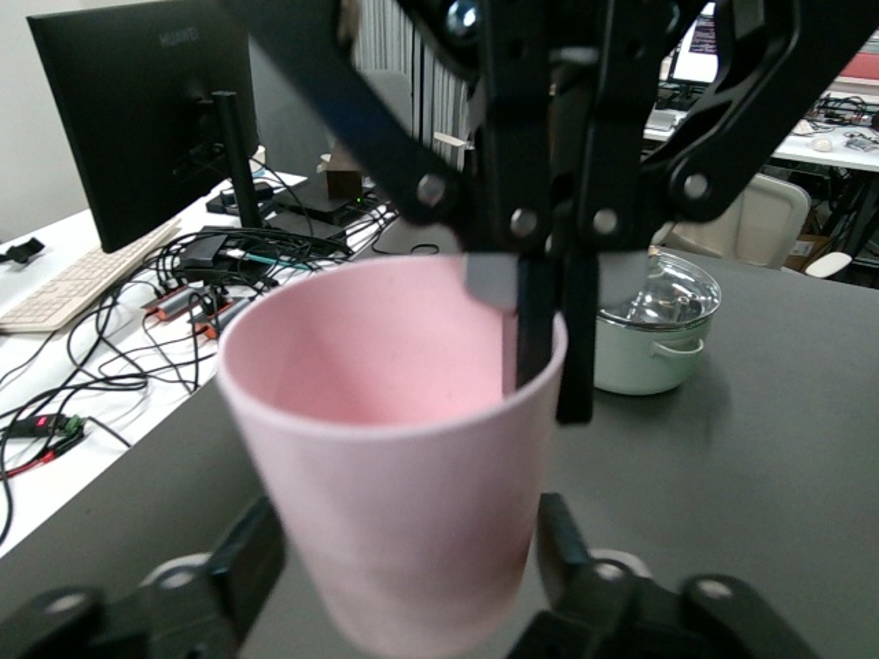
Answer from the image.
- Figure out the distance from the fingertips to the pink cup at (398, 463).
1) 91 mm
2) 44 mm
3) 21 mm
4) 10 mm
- 1) 91 mm
